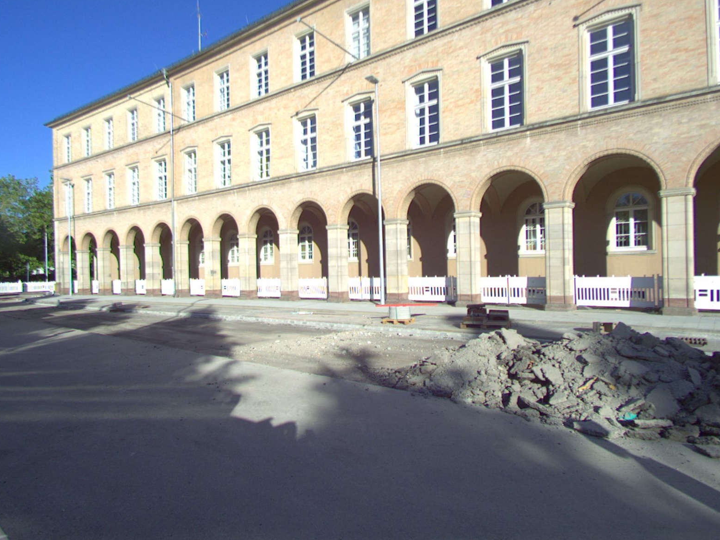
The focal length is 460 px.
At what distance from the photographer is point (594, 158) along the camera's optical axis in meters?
14.6

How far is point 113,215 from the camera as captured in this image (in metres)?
31.2

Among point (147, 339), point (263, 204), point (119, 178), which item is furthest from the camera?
point (119, 178)

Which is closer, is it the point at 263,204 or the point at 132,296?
the point at 263,204

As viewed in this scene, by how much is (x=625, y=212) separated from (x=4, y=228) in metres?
60.3

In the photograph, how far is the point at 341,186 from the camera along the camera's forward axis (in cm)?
2015

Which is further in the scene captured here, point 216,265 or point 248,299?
point 216,265

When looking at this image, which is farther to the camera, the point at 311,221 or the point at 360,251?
the point at 311,221

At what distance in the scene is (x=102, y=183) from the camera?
31.9m

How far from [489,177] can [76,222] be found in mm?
31613

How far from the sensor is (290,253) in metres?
22.1

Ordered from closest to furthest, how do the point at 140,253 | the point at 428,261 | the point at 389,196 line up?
the point at 389,196 → the point at 428,261 → the point at 140,253

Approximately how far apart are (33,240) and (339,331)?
58.9m

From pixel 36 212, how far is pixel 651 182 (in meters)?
55.7

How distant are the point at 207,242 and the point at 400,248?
12.5 m

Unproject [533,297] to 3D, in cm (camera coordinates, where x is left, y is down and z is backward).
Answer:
(-598, 92, -1644)

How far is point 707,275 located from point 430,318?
7.70 m

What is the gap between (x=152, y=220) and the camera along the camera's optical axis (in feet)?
94.0

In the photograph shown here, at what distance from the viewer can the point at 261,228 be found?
27.6m

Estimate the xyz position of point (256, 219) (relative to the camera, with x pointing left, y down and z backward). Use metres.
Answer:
(5.52, -2.60, -24.12)

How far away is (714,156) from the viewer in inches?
599

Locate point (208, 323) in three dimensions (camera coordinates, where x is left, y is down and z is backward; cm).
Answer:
(552, 190, -1637)

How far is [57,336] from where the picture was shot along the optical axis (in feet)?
37.5
